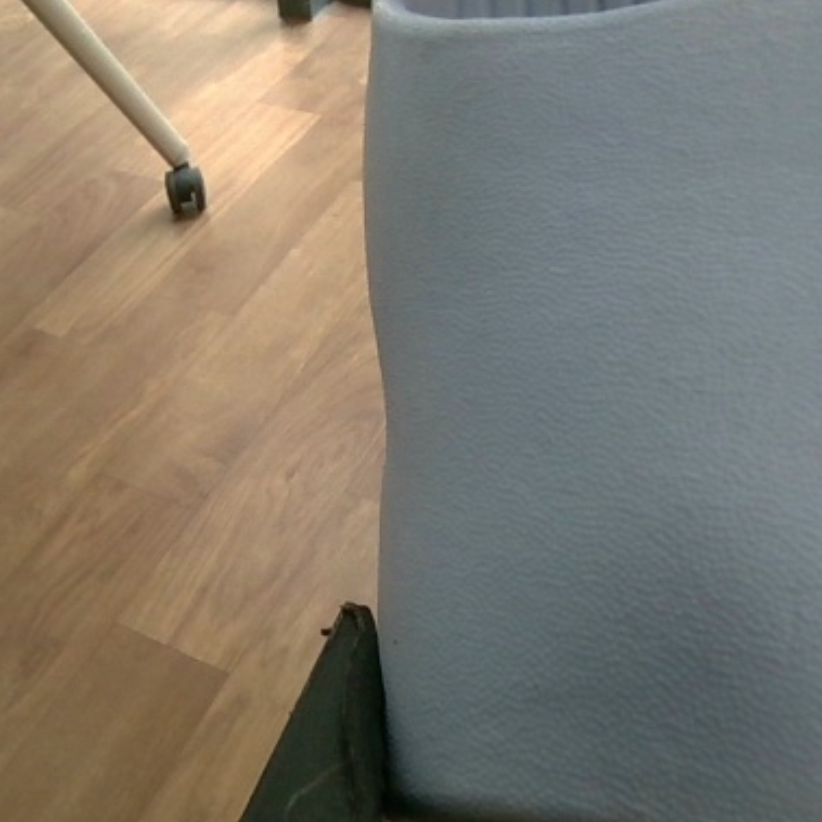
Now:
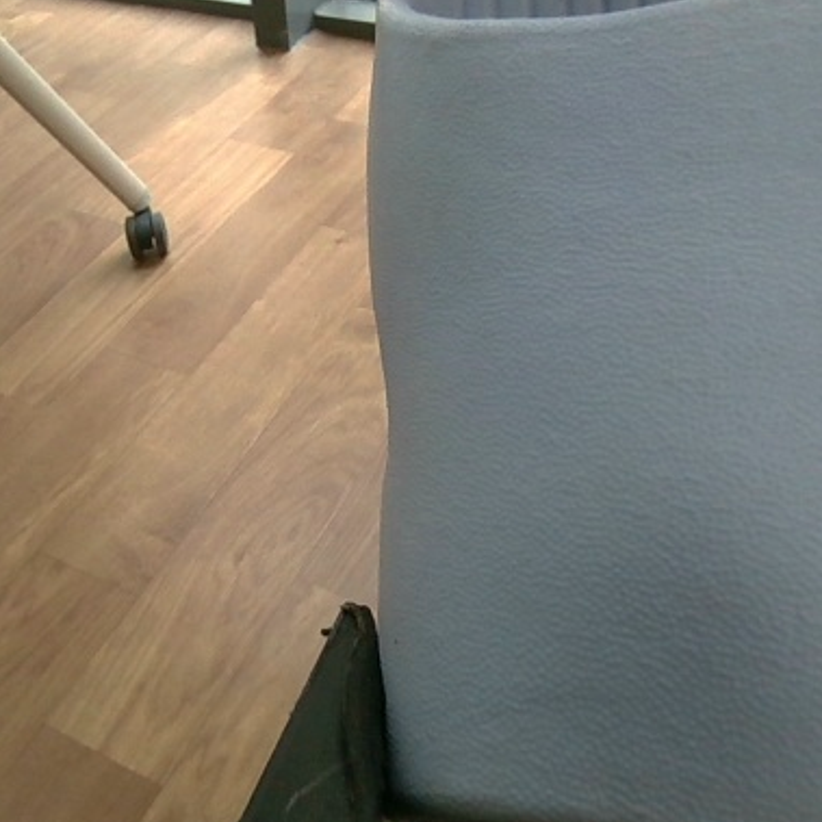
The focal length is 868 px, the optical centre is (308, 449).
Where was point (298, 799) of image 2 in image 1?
on the gripper
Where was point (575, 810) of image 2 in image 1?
on the gripper
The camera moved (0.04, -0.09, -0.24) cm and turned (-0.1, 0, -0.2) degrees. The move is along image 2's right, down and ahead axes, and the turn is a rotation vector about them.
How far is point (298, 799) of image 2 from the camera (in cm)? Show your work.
Match in image 1: it moves with the camera, so can't triangulate
Estimated depth ≈ 6.6 cm
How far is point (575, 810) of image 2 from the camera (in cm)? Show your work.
Match in image 1: it moves with the camera, so can't triangulate
Estimated depth ≈ 6.4 cm
